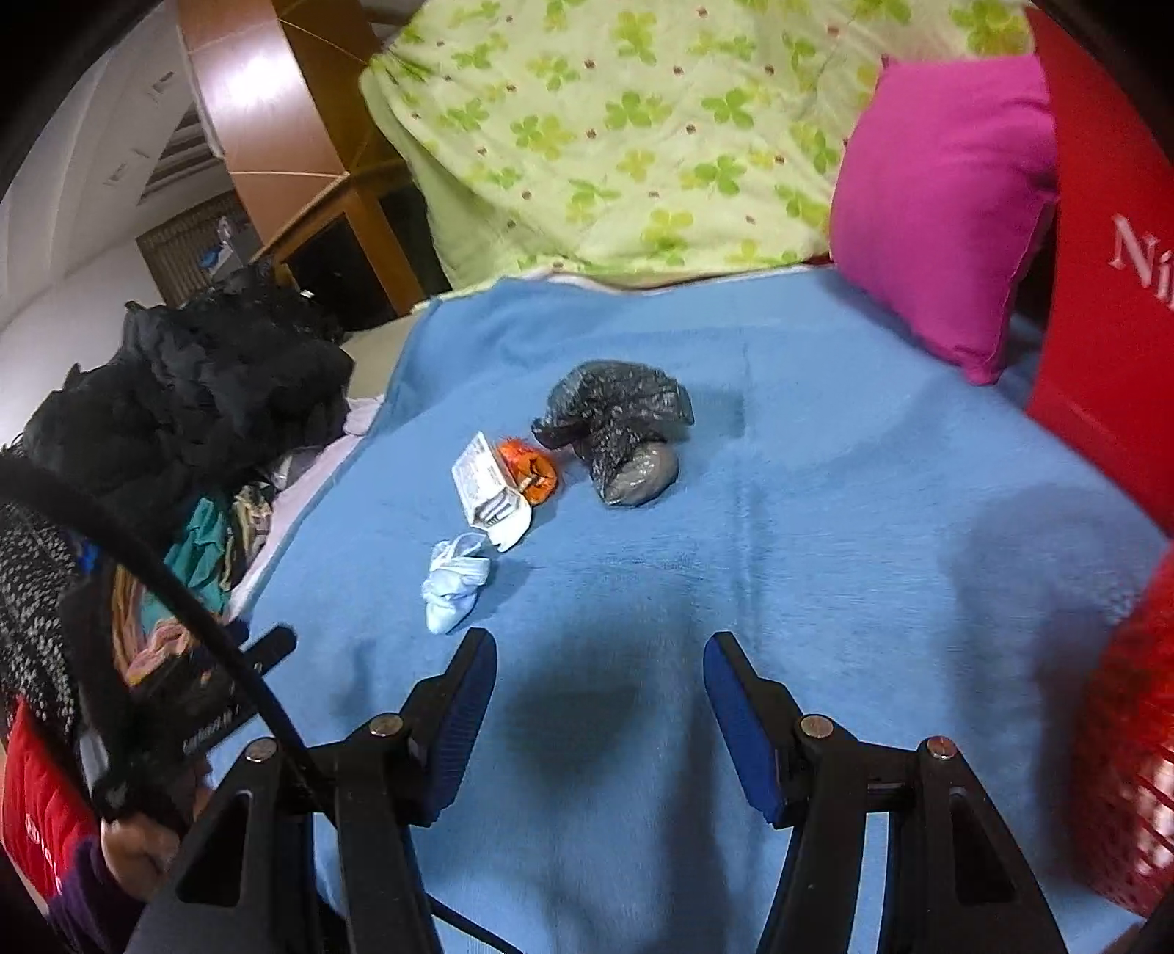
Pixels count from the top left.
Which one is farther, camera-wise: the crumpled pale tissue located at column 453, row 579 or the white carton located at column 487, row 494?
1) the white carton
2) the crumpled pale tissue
1)
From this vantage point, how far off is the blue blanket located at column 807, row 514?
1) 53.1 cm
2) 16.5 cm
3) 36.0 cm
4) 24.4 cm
4)
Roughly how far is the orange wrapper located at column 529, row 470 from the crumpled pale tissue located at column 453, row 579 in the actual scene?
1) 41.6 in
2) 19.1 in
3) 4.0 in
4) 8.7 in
3)
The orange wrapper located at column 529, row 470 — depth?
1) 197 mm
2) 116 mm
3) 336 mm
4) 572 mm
3)
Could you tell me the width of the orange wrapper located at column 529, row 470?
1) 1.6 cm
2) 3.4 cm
2)
